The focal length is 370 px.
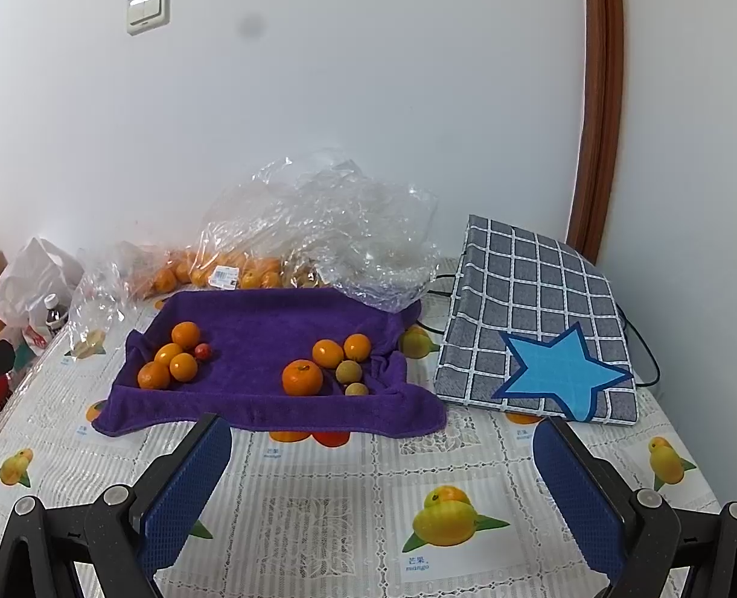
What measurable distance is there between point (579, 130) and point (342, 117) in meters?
0.439

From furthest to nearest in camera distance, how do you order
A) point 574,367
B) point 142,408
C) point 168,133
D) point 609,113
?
point 168,133 > point 609,113 > point 574,367 > point 142,408

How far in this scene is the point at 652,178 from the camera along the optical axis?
17.35 inches

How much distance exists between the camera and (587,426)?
1.086ft

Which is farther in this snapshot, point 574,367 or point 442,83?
point 442,83

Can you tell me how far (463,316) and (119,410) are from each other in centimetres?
42.6

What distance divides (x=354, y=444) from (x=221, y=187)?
515 millimetres

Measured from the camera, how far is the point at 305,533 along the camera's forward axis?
25.5 centimetres

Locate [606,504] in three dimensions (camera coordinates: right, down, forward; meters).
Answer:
(0.054, 0.047, 0.062)

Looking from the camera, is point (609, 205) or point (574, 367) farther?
point (609, 205)

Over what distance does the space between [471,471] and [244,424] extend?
0.226 meters

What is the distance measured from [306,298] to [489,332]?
0.819 feet

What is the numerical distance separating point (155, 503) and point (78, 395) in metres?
0.468

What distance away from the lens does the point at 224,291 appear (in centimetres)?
51.6

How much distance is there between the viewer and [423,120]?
57.4 cm

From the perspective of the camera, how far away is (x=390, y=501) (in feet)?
0.926

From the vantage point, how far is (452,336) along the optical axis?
0.439 metres

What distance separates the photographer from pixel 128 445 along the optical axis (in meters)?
0.318

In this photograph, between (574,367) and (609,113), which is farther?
(609,113)

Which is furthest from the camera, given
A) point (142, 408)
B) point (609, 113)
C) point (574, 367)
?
point (609, 113)

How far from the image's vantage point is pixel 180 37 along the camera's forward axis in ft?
1.538

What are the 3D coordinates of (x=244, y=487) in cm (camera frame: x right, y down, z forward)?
(-11.5, 17.0, 29.2)

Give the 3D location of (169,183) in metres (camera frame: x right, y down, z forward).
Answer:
(-0.380, -0.222, 0.611)
